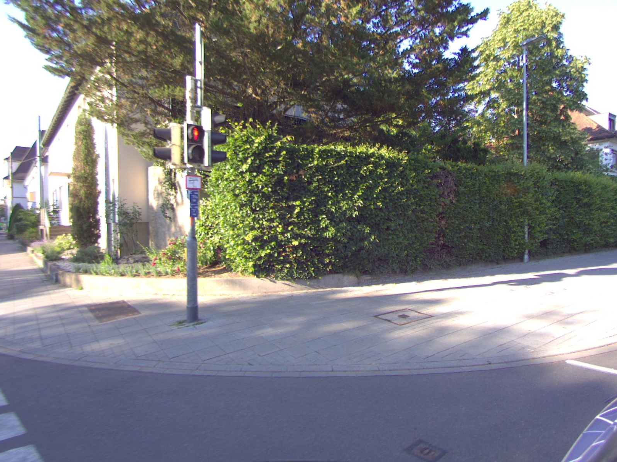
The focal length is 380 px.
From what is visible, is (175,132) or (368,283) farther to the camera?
(368,283)

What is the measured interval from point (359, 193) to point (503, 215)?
6009mm

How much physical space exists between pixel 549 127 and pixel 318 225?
17077 mm

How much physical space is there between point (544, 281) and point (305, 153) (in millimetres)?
6203

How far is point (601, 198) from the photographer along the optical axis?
1532cm

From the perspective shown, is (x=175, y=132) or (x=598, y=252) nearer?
(x=175, y=132)

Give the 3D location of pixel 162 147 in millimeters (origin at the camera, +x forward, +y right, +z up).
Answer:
(5412, -2089, 1145)

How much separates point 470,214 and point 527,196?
3022 mm

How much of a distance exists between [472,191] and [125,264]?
9325mm

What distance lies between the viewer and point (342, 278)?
822 cm

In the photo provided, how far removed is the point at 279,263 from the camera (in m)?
7.71

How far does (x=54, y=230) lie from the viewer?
63.1 feet

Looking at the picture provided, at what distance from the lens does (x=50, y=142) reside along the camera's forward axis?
93.0 feet

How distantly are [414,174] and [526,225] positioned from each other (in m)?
6.06

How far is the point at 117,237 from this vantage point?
41.6 feet

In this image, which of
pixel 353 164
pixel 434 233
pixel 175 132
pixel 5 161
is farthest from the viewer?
pixel 5 161

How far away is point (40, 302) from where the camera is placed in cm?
706

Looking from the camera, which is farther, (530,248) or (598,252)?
(598,252)

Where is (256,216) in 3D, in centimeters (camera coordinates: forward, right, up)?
(747, -103, 28)

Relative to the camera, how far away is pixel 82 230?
12927mm

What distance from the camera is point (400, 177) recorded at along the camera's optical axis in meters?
8.40

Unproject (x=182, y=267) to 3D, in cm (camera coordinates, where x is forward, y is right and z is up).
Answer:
(875, -290, -80)

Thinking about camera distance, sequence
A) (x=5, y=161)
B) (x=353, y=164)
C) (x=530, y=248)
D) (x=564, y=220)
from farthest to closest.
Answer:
(x=5, y=161)
(x=564, y=220)
(x=530, y=248)
(x=353, y=164)
